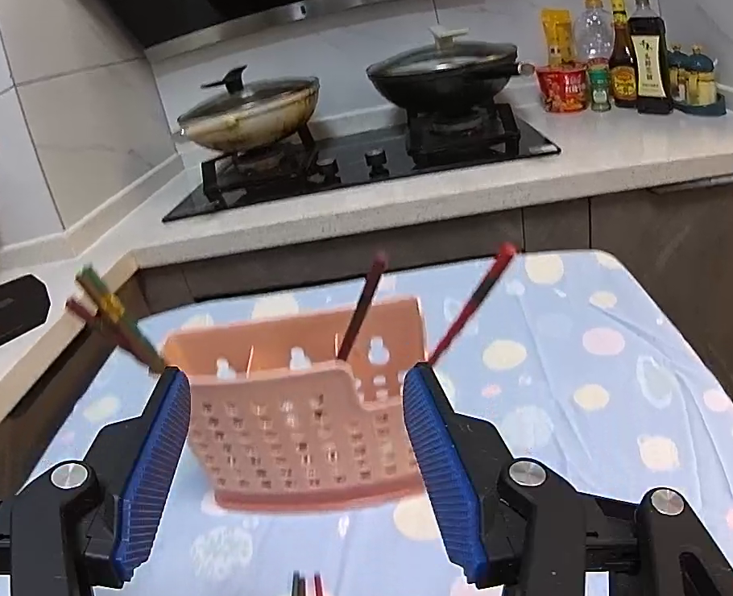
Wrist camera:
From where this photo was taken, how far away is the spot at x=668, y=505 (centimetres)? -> 7.3 centimetres.
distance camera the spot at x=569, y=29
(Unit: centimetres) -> 107.4 centimetres.
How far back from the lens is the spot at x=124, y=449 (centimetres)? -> 8.6 centimetres.
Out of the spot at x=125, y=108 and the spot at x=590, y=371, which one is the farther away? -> The spot at x=125, y=108.
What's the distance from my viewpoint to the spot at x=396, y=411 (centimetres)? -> 32.3 centimetres.
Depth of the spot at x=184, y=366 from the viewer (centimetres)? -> 36.3 centimetres.
